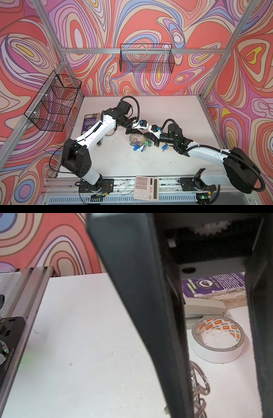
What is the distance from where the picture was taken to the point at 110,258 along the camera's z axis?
7.5 cm

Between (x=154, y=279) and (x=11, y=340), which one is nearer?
(x=154, y=279)

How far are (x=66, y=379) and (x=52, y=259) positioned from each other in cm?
36.7

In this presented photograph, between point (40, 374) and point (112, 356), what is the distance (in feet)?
0.332

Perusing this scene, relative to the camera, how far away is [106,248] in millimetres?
74

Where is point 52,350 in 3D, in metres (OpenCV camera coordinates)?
(-0.128, 0.055, 0.429)

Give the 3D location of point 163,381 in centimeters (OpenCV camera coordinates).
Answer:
(0.9, 2.0, 7.7)

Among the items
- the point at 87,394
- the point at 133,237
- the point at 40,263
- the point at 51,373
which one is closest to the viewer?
the point at 133,237

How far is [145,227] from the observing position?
2.78 inches

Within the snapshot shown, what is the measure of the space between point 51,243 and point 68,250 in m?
0.035

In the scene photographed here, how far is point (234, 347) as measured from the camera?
348 millimetres

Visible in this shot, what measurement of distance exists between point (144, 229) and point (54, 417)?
1.026 feet

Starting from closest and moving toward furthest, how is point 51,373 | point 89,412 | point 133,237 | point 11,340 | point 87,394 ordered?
point 133,237 → point 89,412 → point 87,394 → point 51,373 → point 11,340

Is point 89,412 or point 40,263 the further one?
point 40,263

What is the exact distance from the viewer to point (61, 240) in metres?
0.640

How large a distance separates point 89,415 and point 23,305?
11.83 inches

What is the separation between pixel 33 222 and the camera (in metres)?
0.616

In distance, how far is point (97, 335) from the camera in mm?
447

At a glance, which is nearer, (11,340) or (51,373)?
(51,373)

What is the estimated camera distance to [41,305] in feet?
1.756

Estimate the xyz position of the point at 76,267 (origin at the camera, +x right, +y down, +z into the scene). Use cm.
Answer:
(-14.0, -11.1, 67.3)

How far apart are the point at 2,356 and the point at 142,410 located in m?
0.221

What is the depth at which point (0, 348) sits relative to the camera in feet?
1.336
